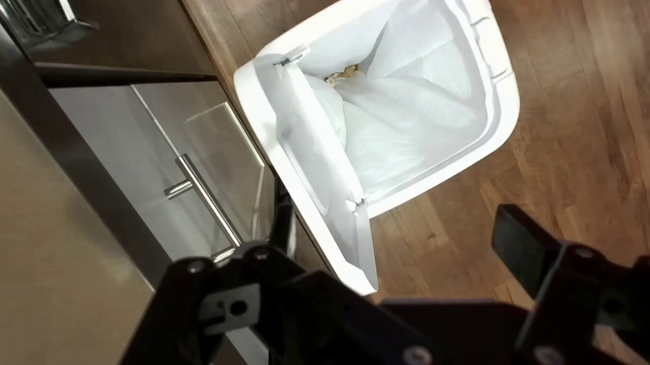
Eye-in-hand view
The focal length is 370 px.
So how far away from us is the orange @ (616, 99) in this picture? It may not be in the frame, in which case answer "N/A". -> N/A
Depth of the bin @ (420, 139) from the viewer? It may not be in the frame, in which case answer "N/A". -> 72.1 centimetres
